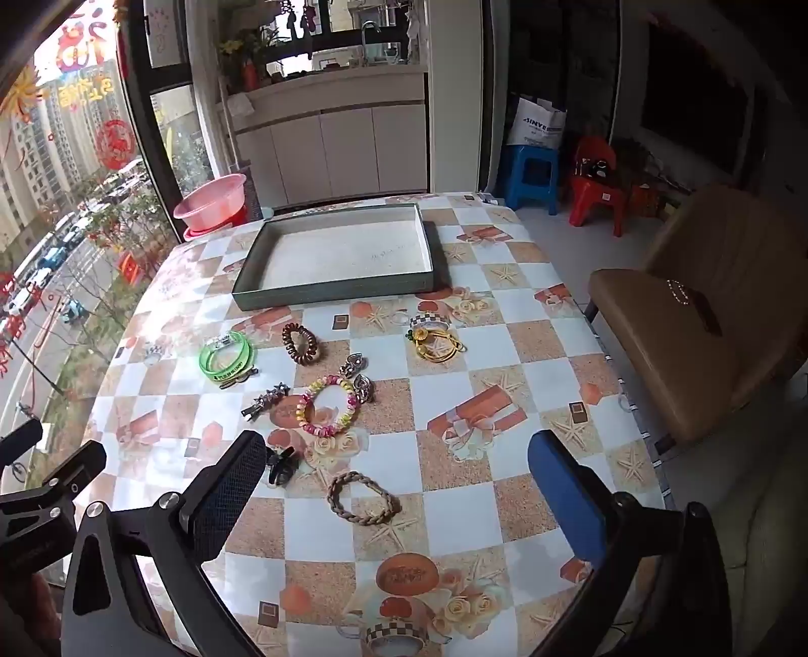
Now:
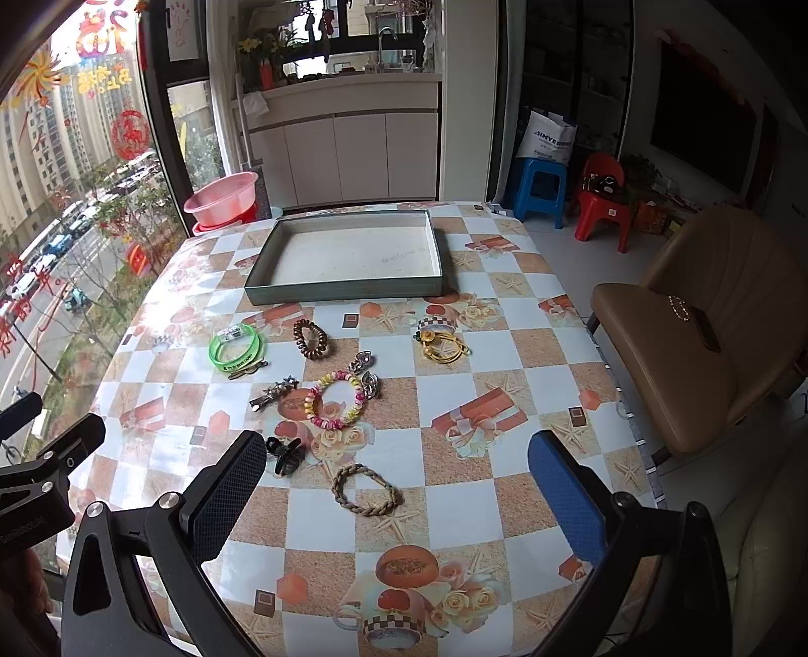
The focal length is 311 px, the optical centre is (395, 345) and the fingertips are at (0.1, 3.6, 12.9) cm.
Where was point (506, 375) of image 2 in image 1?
[503, 371]
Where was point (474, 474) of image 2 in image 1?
[473, 478]
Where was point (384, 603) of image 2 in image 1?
[386, 611]
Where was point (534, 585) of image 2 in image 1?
[536, 588]
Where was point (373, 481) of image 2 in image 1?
[369, 489]
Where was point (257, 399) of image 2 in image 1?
[248, 408]
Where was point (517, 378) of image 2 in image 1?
[515, 374]
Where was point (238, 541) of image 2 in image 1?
[238, 554]
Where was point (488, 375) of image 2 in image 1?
[484, 372]
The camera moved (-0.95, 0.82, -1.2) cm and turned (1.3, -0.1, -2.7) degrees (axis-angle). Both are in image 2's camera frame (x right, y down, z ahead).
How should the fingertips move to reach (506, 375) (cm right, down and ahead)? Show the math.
Same point in image 1: (503, 371)
Lens distortion: small
Corrected for the turn = (503, 371) rotated by (-1.3, 0.1, 2.7) degrees = (502, 383)
Shift in y = 383 − 375 = 8 px, too small to triangulate
Depth ≈ 35.3 cm
Right of the camera ≈ 13.2 cm
Down from the camera ≈ 3.6 cm
Offset = (right, down, depth) − fingertips = (13.2, 3.6, 35.3) − (0.1, 3.6, 12.9) = (13.1, 0.0, 22.4) cm
Between the fingers? no
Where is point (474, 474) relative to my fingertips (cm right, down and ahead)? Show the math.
Same point in image 1: (473, 478)
Lens distortion: small
Corrected for the turn = (473, 478) rotated by (-1.3, 0.1, 2.7) degrees = (468, 490)
Shift in y = 490 − 474 = 16 px
Pixels from centre = 490 − 345 = 145 px
Depth = (focal length × move down − pixels from centre × move ahead) / shift = (311 × 0.82 − 145 × (-1.2)) / 16 = (255.02 − (-174)) / 16 = 429.02 / 16 = 26.8 cm
Right of the camera ≈ 7.4 cm
Down from the camera ≈ 12.2 cm
Offset = (right, down, depth) − fingertips = (7.4, 12.2, 26.8) − (0.1, 3.6, 12.9) = (7.3, 8.6, 13.9) cm
Between the fingers? no
